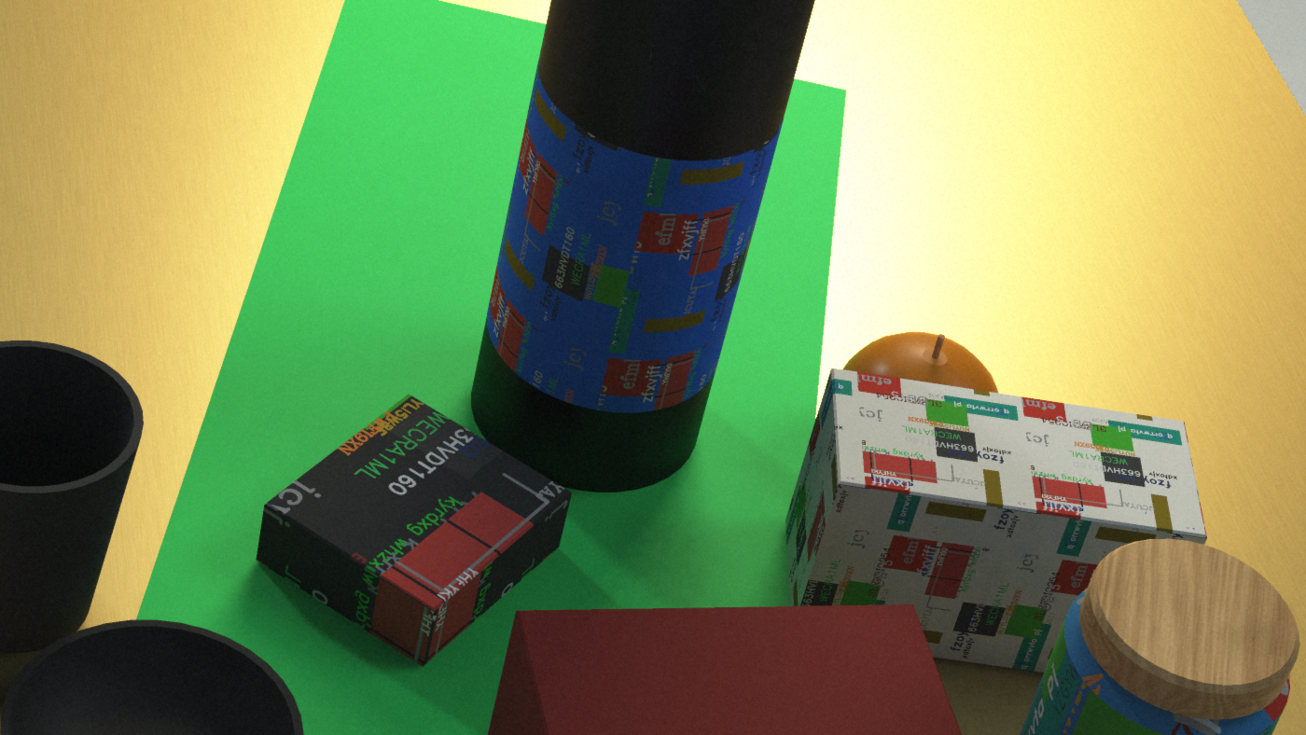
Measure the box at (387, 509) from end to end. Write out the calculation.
Real span ≈ 8.1 cm
Endpoints: (317, 464), (511, 588)
Apparent span = √((511 - 317)² + (588 - 464)²) = 230 px
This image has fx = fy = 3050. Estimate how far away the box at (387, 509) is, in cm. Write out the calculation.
Depth = focal length · real span / apparent span = 3050 · 8.1 / 230 = 107.4 cm
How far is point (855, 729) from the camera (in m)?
0.96
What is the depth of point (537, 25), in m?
1.36
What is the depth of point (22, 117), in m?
1.24
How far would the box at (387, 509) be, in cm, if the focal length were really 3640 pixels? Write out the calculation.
Depth = focal length · real span / apparent span = 3640 · 8.1 / 230 = 128.2 cm
